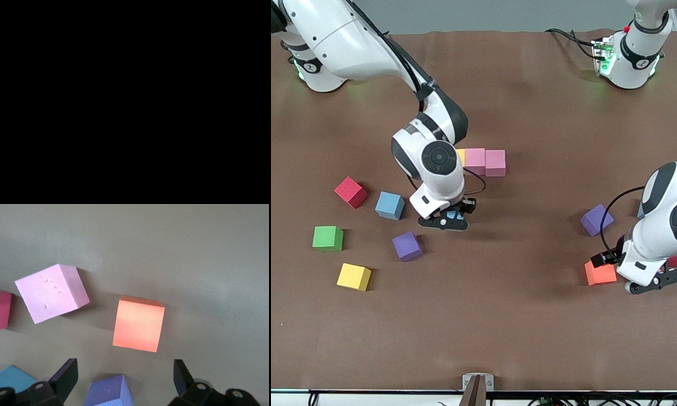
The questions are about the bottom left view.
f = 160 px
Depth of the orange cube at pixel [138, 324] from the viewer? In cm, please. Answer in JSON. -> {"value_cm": 21.2}
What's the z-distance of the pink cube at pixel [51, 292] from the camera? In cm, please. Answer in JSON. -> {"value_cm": 20.5}
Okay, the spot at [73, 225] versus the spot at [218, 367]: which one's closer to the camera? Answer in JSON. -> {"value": "spot at [73, 225]"}
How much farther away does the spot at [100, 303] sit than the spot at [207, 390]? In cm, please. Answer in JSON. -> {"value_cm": 16.7}
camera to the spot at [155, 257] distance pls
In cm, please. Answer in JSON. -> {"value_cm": 25.4}
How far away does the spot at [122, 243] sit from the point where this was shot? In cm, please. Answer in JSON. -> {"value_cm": 25.0}
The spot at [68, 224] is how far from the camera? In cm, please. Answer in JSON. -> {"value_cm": 24.5}
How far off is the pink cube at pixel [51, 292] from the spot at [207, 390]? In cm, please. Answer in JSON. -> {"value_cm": 19.7}
